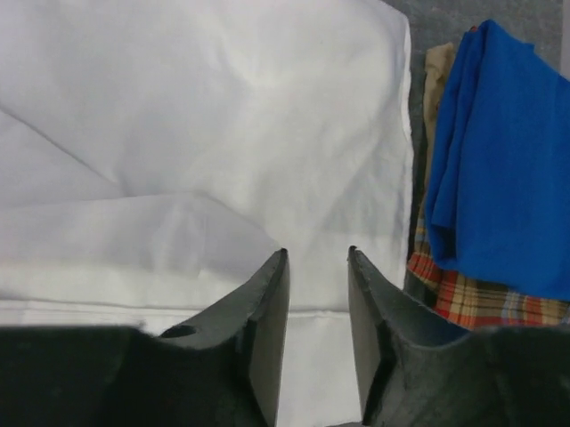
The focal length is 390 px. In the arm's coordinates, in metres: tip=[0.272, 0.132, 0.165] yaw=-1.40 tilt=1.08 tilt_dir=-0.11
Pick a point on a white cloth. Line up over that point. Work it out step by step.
White cloth: at (178, 131)
Where the gripper would land: (225, 260)
Error right in the image ≈ -0.038 m
Error up in the image ≈ 0.094 m
Image right, in the arm's axes = (cos(yaw), sin(yaw)) = (cos(-1.40), sin(-1.40)) = (0.170, -0.985)
Image up, in the arm's axes = (-sin(yaw), cos(yaw)) = (0.985, 0.170)
Move = error right × image right + error up × image up = -0.038 × (0.170, -0.985) + 0.094 × (0.985, 0.170) = (0.086, 0.053) m
Goal = tip + move = (0.272, 0.132) + (0.086, 0.053) = (0.358, 0.185) m
Distance to move = √(0.086² + 0.053²) = 0.101 m
Lined up already (within 0.02 m)? 0.101 ≥ 0.02, so no
